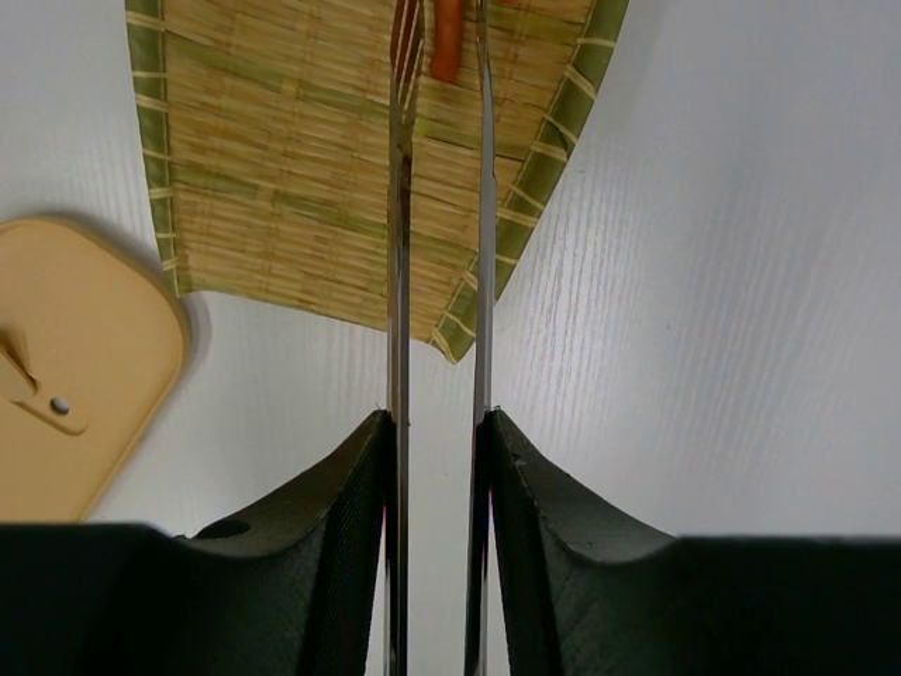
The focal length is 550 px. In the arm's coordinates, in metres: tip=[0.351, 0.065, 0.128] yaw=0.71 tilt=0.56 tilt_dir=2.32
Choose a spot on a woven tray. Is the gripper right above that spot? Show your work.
Woven tray: at (261, 92)
Where the gripper would land: (444, 328)
Error right in the picture ≈ -0.073 m
Error up in the picture ≈ 0.092 m
Picture right, in the arm's axes = (cos(yaw), sin(yaw)) = (cos(0.71), sin(0.71)) = (0.758, 0.652)
Picture up, in the arm's axes = (-sin(yaw), cos(yaw)) = (-0.652, 0.758)
Move = error right × picture right + error up × picture up = -0.073 × (0.758, 0.652) + 0.092 × (-0.652, 0.758) = (-0.115, 0.022) m
Goal = tip + move = (0.351, 0.065) + (-0.115, 0.022) = (0.236, 0.087) m
Length of the move = √((-0.115)² + 0.022²) = 0.117 m
Lined up (within 0.02 m)? 0.117 ≥ 0.02, so no
